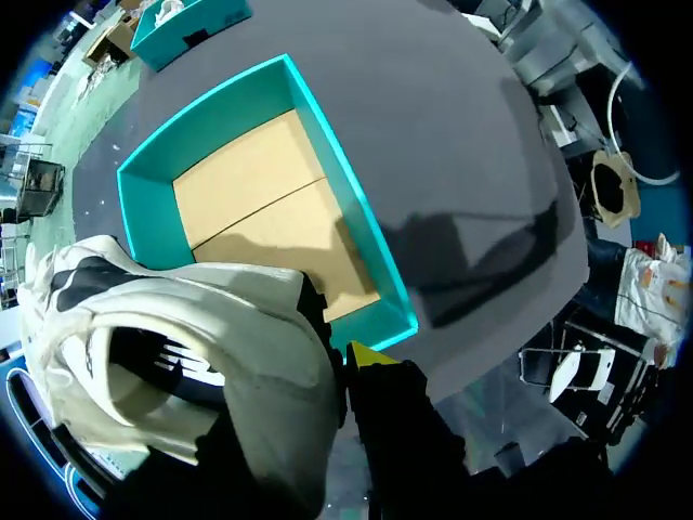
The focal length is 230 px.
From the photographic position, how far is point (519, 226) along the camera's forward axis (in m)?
0.36

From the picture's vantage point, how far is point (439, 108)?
33.8cm

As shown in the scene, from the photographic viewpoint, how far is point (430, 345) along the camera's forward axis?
376 mm

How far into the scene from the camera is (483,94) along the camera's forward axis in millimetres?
332

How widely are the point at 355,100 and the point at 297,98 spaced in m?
0.14

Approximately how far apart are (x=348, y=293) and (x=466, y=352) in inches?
10.83

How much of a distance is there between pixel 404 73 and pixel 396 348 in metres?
0.53

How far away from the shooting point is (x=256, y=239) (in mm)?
349

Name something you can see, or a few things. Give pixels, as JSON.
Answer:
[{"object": "box", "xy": [357, 233]}]

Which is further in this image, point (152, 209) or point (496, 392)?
point (496, 392)

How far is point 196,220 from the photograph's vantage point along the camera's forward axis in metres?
0.34

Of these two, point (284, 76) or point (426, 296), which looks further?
point (426, 296)

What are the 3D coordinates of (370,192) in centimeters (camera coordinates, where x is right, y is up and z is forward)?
(5.2, 10.6, 35.1)

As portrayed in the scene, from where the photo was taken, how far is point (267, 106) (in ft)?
0.96

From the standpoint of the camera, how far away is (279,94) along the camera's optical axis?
276 mm

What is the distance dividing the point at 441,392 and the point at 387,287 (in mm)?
317

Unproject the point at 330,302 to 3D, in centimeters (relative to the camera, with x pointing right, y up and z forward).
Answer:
(-1.2, -7.0, 36.2)

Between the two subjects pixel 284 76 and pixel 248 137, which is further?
pixel 248 137
